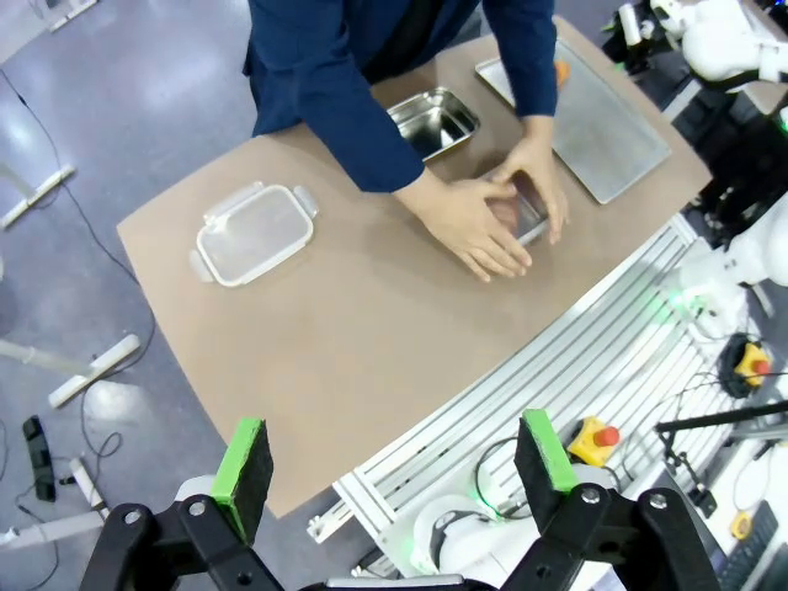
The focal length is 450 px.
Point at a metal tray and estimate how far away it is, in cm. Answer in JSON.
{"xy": [434, 120], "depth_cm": 83.5}
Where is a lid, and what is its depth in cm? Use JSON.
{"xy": [261, 224], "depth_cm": 73.5}
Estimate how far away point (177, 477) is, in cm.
140.4
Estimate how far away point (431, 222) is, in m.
0.648
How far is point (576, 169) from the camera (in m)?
0.830
